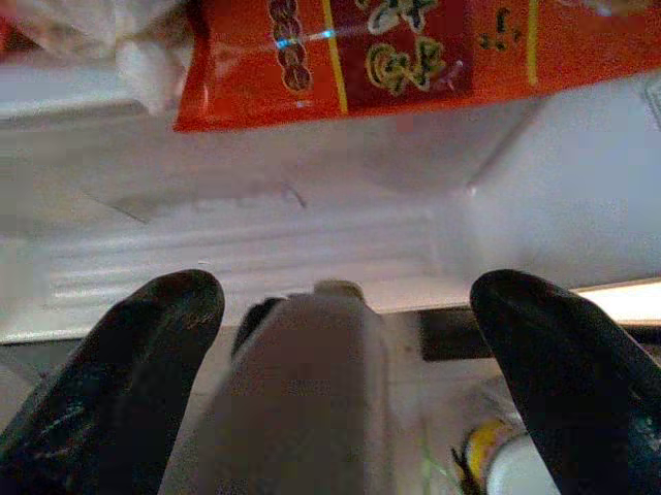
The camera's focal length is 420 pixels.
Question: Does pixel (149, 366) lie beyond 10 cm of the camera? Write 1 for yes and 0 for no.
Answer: 0

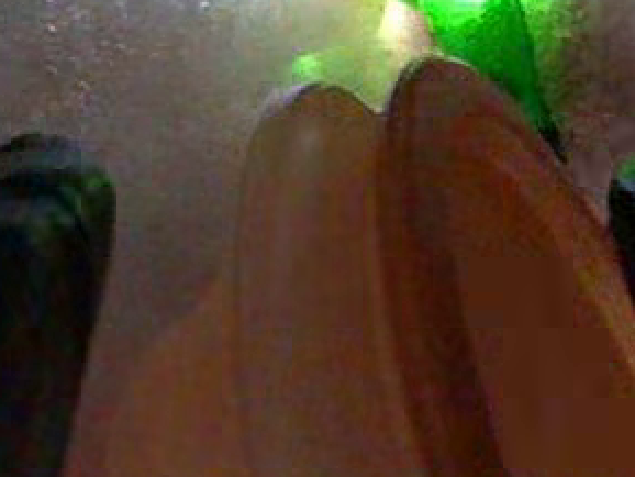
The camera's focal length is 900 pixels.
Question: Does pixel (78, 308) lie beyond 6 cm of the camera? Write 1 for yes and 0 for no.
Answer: 1

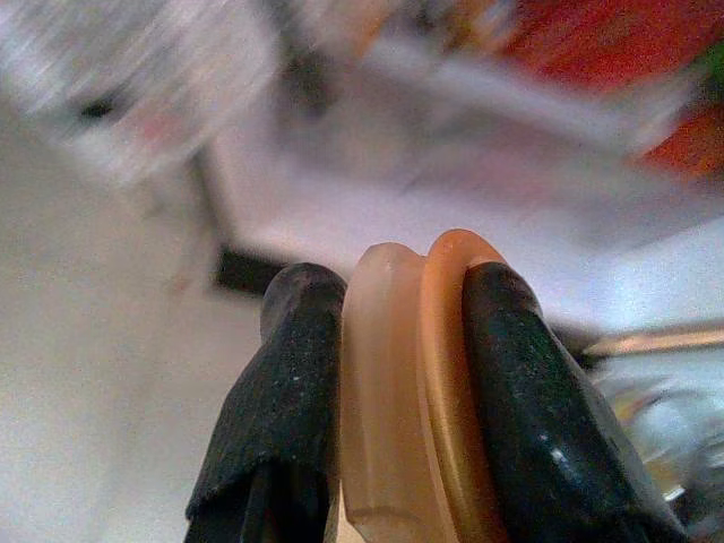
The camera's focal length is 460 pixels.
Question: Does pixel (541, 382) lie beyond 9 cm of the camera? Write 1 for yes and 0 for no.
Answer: 0

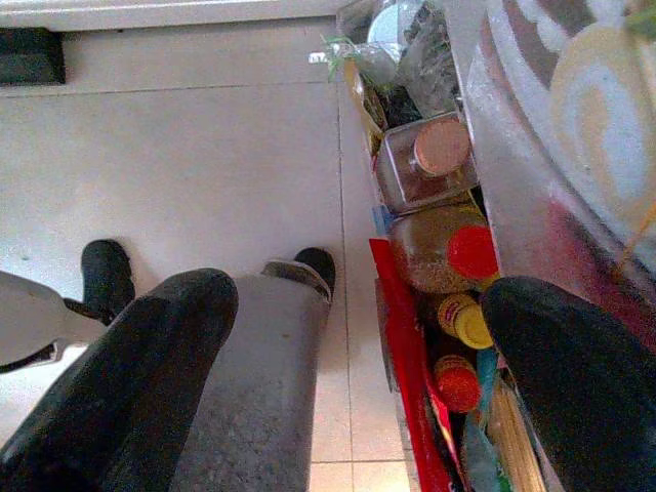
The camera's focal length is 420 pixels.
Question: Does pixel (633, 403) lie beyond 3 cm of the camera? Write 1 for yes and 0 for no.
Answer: 1

